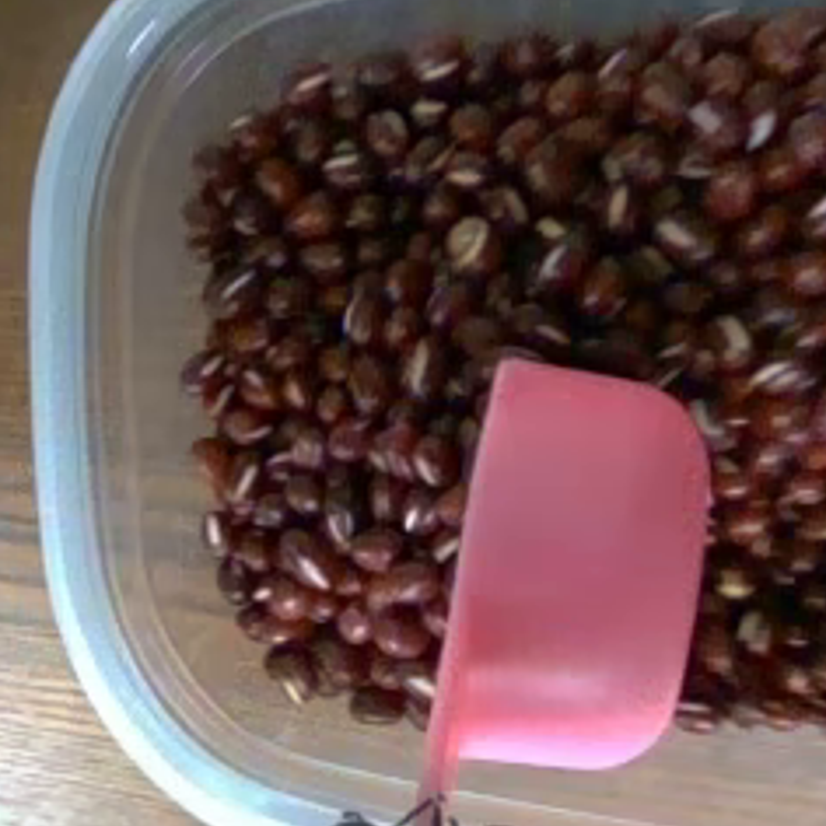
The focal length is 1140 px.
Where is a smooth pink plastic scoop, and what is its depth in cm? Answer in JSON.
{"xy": [586, 488], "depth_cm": 11.8}
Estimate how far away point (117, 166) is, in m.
0.148
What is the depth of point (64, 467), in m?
0.149
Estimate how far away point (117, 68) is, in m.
0.141
